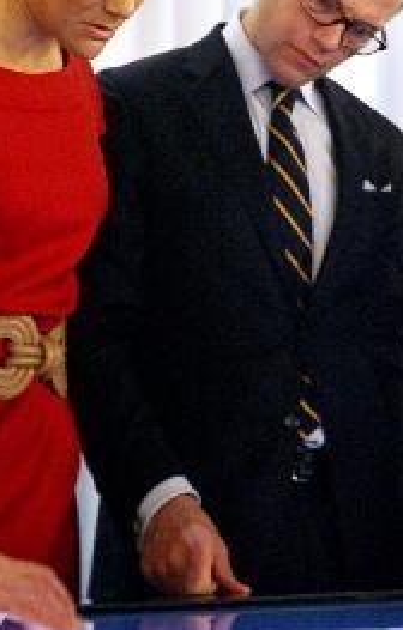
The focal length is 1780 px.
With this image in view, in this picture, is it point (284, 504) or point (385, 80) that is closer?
point (284, 504)

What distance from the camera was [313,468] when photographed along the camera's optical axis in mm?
1779

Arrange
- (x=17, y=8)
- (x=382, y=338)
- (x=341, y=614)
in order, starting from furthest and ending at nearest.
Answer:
(x=382, y=338), (x=17, y=8), (x=341, y=614)

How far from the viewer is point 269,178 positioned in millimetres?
1823

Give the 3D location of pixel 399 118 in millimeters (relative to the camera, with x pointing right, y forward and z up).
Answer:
(402, 3611, 400)

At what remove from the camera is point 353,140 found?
191cm

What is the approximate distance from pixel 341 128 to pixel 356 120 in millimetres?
38

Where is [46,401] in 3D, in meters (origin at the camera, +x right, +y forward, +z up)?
(-0.14, 1.58, -0.08)

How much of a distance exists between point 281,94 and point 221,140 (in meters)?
0.11

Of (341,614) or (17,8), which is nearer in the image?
(341,614)

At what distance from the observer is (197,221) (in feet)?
5.82

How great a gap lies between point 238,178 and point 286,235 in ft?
0.25

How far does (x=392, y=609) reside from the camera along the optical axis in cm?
120

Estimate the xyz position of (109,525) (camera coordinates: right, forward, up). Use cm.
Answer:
(-10, 186, -22)

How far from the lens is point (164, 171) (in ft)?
5.85

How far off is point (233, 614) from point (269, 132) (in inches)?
30.7

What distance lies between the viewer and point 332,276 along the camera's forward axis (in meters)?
1.80

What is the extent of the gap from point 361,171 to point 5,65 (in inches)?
18.3

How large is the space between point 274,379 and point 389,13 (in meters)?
0.45

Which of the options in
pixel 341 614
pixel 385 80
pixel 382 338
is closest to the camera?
pixel 341 614

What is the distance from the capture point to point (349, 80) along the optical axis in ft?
11.6

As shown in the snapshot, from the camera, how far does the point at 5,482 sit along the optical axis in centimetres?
157

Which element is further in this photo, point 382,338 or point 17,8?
point 382,338
